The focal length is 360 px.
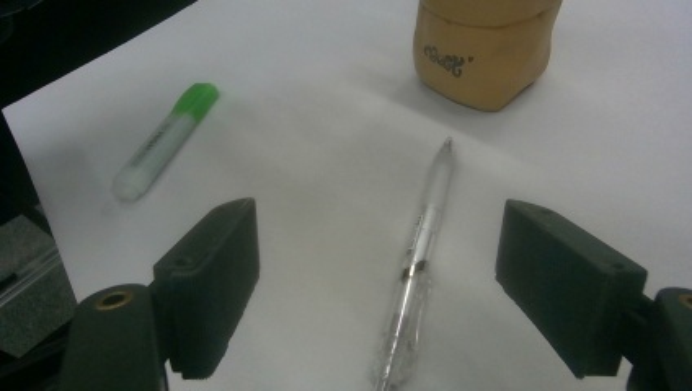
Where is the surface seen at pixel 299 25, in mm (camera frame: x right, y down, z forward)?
(-46, -173, 358)

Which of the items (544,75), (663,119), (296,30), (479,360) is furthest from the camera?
(296,30)

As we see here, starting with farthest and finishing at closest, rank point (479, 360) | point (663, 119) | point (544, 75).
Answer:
1. point (544, 75)
2. point (663, 119)
3. point (479, 360)

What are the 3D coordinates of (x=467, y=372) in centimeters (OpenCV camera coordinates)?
(5.0, 7.2, 14.3)

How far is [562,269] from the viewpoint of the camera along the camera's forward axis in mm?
75

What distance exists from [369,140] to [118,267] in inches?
7.01

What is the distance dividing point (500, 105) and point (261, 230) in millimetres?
165

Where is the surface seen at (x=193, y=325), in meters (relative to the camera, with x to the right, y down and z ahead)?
(-0.028, 0.024, 0.066)

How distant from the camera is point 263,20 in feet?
1.26

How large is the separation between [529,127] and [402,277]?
0.404 feet

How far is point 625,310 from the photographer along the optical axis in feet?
0.21

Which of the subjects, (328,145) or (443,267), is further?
(328,145)

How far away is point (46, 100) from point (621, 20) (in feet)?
1.76

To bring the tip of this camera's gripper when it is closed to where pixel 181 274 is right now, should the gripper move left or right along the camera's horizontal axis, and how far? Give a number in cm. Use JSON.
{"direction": "left", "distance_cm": 3.8}

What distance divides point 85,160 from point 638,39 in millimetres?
427

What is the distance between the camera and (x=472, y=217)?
185 mm

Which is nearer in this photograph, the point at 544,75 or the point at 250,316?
the point at 250,316

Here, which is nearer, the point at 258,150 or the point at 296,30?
the point at 258,150

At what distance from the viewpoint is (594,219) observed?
16.9 centimetres

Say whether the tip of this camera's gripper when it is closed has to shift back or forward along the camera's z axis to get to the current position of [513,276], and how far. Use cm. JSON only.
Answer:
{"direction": "back", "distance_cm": 1.9}

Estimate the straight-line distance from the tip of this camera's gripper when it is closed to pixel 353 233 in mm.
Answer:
84

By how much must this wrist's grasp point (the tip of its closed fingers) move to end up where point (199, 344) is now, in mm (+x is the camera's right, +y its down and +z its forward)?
(-37, 22, -45)

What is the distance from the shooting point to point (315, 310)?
174 mm

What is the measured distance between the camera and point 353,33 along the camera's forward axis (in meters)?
0.33

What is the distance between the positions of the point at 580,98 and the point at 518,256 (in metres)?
0.18

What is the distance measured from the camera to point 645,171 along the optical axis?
178mm

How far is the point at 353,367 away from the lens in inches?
6.06
